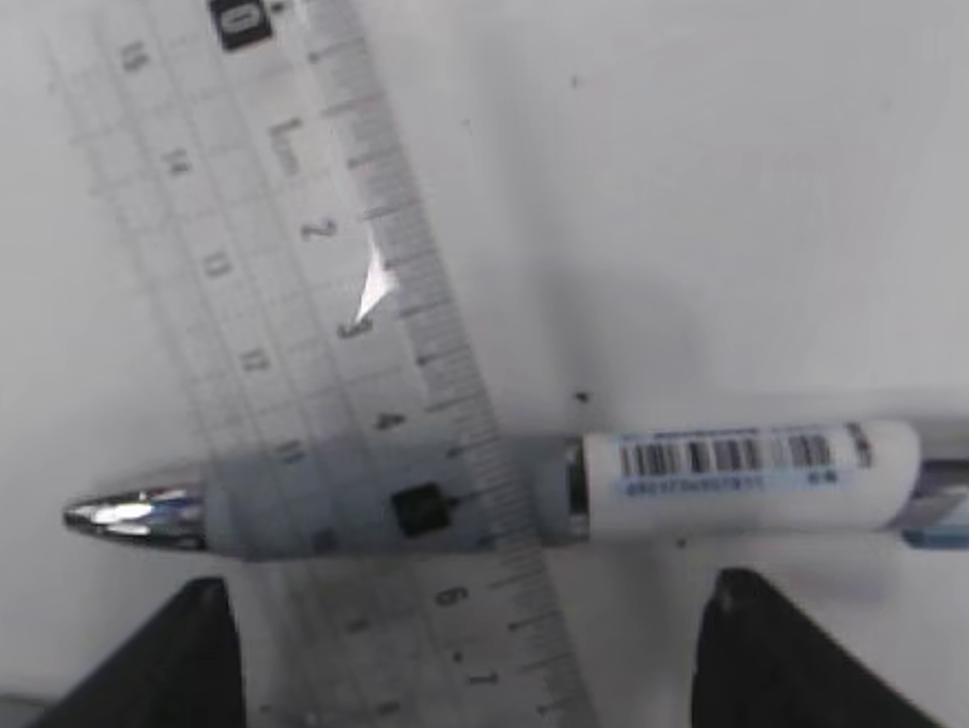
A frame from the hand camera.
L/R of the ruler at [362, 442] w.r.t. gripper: Left.
